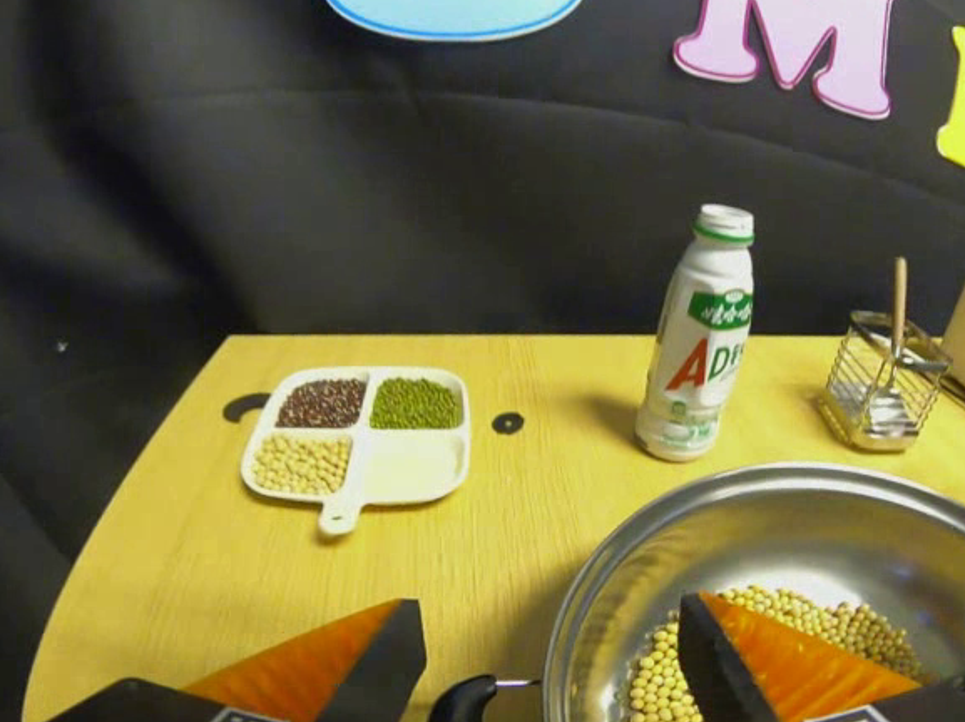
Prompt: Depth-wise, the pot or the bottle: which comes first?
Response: the pot

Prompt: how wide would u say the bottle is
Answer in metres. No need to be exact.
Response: 0.06 metres

